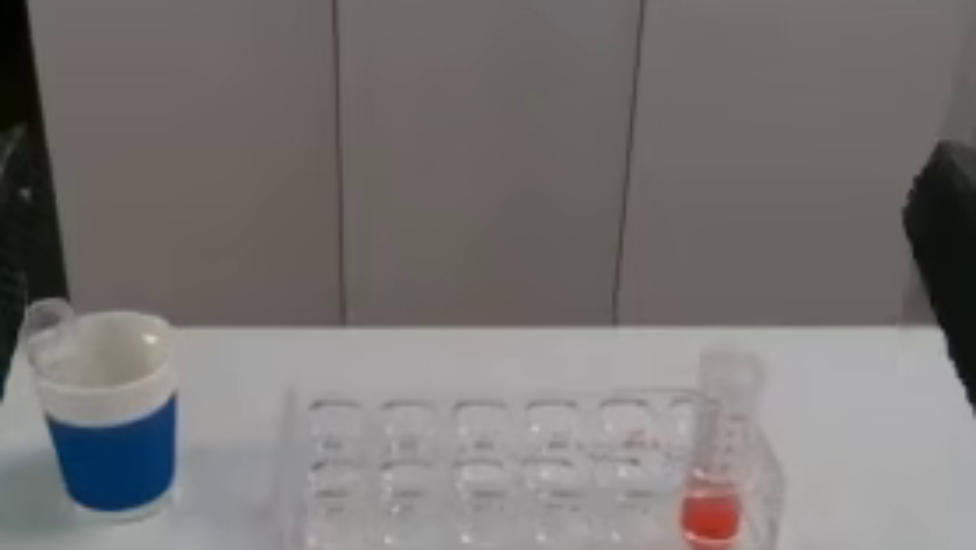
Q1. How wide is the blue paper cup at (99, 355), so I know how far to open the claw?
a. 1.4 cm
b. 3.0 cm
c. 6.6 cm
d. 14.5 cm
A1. c

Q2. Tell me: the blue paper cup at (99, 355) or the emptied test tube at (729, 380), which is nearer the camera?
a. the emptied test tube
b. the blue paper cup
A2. a

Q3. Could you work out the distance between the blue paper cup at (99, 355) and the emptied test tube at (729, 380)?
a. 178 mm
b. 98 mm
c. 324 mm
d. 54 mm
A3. c

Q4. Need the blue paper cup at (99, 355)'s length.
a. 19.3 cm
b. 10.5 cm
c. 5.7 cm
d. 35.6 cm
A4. b

